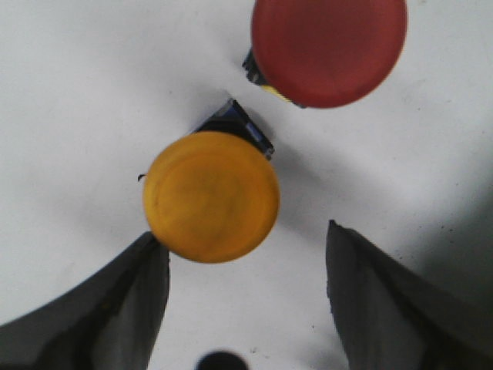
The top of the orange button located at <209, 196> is 3.0 in above the work surface.
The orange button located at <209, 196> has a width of 1.5 in.
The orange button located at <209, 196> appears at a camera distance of 4.0 in.
